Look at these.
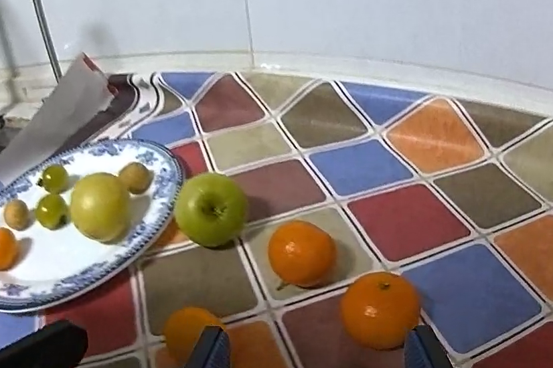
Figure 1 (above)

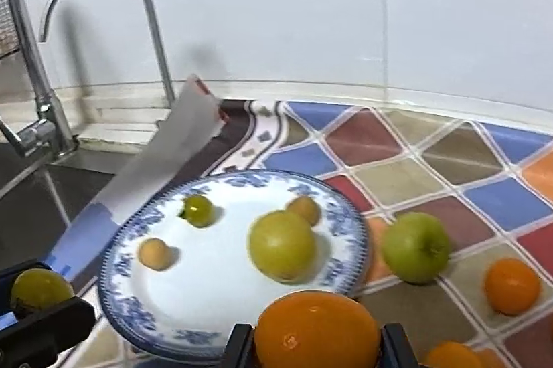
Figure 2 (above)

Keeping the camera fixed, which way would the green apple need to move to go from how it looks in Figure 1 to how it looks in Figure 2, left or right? right
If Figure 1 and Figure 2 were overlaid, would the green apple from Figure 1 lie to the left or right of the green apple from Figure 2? left
